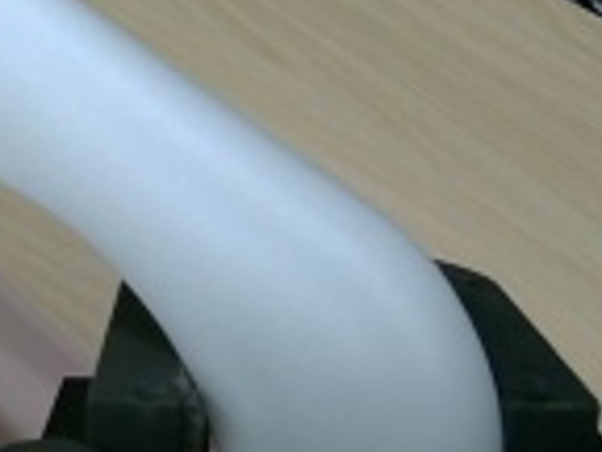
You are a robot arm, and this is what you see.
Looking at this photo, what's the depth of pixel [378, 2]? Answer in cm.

44.6 cm, roughly.

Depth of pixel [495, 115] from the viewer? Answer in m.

Somewhere near 0.410 m.

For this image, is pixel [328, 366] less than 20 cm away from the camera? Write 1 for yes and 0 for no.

1

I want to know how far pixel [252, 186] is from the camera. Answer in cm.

Approximately 7.6 cm.

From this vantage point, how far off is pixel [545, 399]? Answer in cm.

About 7.8 cm.

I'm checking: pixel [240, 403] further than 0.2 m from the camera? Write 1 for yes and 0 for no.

0

